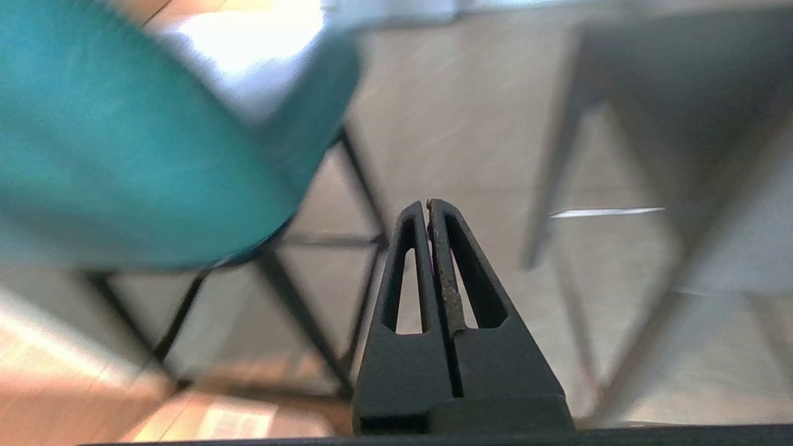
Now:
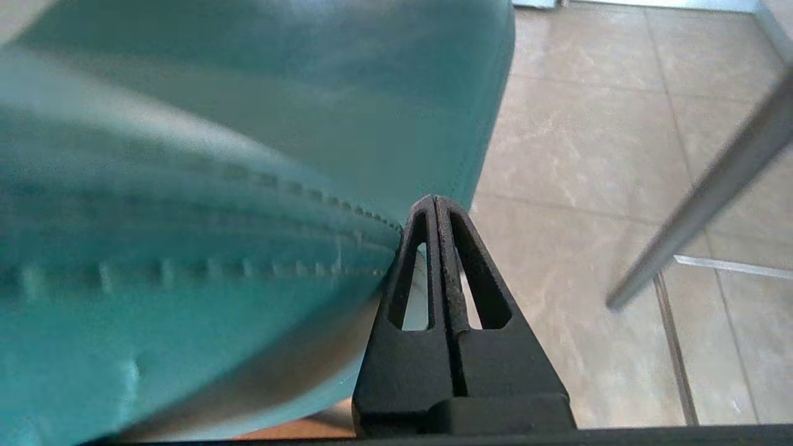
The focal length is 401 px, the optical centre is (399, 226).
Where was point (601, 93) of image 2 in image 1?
[506, 85]
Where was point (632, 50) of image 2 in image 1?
[530, 43]
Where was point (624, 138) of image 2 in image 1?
[529, 121]
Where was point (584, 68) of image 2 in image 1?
[490, 66]
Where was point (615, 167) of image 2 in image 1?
[523, 147]
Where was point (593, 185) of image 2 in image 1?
[505, 167]
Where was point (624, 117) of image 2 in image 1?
[528, 102]
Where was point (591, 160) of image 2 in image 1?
[502, 145]
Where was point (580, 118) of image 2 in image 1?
[490, 111]
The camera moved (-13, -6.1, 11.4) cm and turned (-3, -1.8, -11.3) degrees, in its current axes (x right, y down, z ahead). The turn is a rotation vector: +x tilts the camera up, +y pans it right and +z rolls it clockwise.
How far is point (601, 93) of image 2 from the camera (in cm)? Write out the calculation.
Match in image 1: (506, 85)
Lens distortion: small
Without the rotation = (506, 85) rotated by (3, 1.8, 11.3) degrees = (550, 85)
Disparity in x = 550 - 601 = -51 px
Pixels from centre = 550 - 399 = 151 px
Depth = (focal length * move right - pixels from centre * move ahead) / disparity = (401 * (-13) - 151 * 11.4) / (-51) = (-5213 - 1721.4) / (-51) = -6934.4 / (-51) = 136.0 cm
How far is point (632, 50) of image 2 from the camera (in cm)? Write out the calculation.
Match in image 1: (530, 43)
Lens distortion: small
Without the rotation = (530, 43) rotated by (3, 1.8, 11.3) degrees = (584, 47)
Disparity in x = 584 - 632 = -48 px
Pixels from centre = 584 - 399 = 185 px
Depth = (focal length * move right - pixels from centre * move ahead) / disparity = (401 * (-13) - 185 * 11.4) / (-48) = (-5213 - 2109) / (-48) = -7322 / (-48) = 152.5 cm
